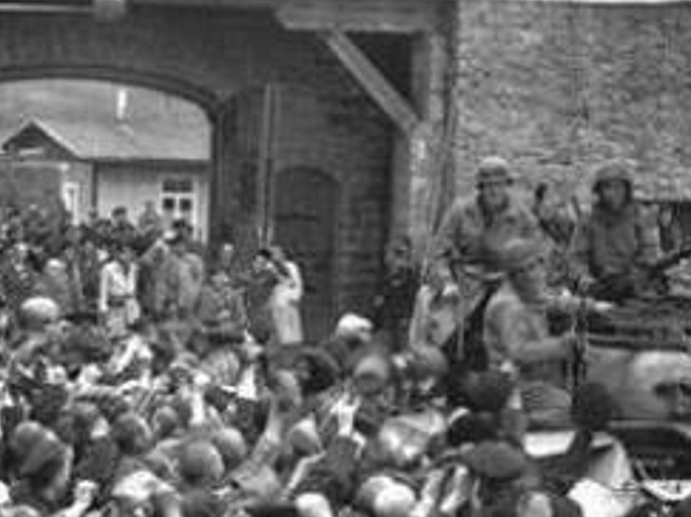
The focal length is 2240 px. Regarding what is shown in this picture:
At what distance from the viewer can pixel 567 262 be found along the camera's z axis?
14.6 metres

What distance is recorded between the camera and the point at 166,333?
18533 mm

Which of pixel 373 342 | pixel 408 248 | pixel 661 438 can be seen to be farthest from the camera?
pixel 408 248

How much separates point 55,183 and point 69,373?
4300 centimetres

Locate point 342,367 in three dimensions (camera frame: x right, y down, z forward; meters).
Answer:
(-0.02, 0.68, 14.00)

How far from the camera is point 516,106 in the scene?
2723cm

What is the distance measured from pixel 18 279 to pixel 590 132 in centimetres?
726

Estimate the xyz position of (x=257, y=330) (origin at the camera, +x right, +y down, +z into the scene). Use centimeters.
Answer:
(-89, 74, 2270)

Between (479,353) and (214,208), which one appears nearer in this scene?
(479,353)

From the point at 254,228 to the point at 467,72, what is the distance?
347cm

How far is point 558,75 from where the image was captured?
2728 centimetres

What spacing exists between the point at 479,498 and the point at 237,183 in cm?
2035

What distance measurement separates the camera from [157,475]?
31.5ft

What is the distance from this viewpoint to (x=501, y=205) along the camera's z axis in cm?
1429

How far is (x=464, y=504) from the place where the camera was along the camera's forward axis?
9.03 m

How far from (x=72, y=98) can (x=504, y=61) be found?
31.8 metres

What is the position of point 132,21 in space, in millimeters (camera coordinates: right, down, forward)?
(-2702, -3013, 28329)

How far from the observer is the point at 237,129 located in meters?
28.8

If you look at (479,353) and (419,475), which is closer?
(419,475)

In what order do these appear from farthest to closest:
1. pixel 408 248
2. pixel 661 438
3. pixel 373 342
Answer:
pixel 408 248 → pixel 373 342 → pixel 661 438

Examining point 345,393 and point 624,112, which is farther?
point 624,112

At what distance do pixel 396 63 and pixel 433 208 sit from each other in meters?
2.12

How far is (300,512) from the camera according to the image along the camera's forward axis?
27.5 feet
